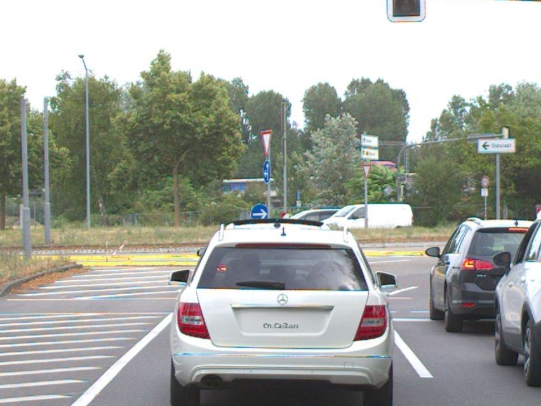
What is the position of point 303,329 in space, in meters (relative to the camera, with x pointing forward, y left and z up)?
(16.27, -0.24, -0.94)

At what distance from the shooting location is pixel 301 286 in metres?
16.4

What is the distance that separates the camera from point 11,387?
1900cm

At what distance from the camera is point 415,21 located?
3621 cm

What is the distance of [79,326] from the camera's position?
27926 mm

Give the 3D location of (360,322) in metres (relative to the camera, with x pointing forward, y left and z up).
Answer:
(16.32, -0.68, -0.89)

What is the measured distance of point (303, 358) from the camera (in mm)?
16251

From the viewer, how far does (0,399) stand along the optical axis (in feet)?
57.7

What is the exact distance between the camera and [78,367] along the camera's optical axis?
21.4 meters

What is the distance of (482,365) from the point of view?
73.1 feet

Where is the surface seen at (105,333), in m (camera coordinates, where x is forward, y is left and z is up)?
(26.71, 2.03, -1.59)

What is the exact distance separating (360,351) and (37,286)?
2154 cm

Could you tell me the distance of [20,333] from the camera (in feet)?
87.7
